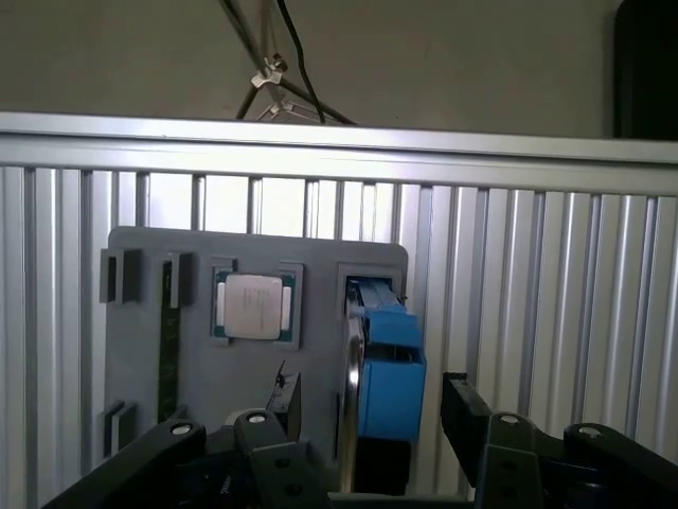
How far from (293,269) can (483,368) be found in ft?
0.506

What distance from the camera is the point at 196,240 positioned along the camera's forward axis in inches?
11.35

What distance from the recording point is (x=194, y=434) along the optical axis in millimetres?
103

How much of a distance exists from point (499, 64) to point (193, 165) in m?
1.078

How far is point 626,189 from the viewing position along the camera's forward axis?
303 millimetres

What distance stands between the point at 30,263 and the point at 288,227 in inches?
7.30

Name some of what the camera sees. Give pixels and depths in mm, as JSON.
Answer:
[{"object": "thin green board", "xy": [168, 339], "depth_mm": 276}]

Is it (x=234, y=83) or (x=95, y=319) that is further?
(x=234, y=83)

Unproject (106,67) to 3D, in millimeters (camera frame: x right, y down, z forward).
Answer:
(-620, -516, 1109)

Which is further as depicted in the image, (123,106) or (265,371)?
(123,106)

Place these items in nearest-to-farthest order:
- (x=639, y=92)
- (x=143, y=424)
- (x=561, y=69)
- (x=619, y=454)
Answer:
(x=619, y=454) < (x=143, y=424) < (x=639, y=92) < (x=561, y=69)

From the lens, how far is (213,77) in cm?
110.9

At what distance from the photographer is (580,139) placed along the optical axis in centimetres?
30.2

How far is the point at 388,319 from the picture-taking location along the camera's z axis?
15.7 centimetres

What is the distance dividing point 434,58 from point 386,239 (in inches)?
38.92

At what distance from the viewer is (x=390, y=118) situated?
1.107 m

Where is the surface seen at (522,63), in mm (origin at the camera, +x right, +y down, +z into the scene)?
(493, -528, 1113)

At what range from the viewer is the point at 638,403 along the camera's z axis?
12.07 inches
